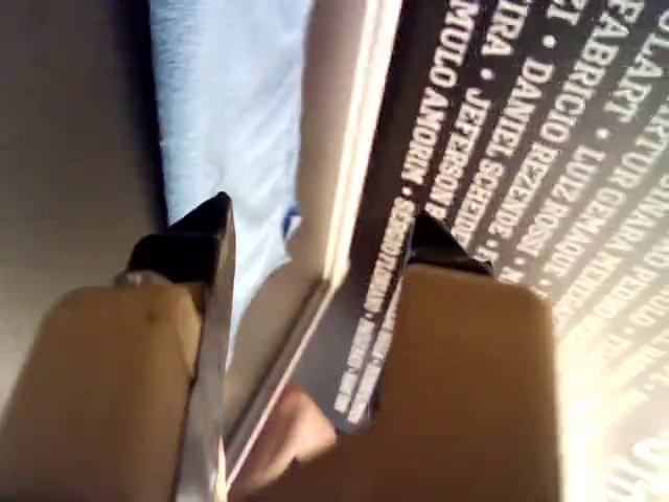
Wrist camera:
Query: Tell me how far into the scene pixel <287, 356> sits, measured from the camera.
Result: roughly 0.772 m
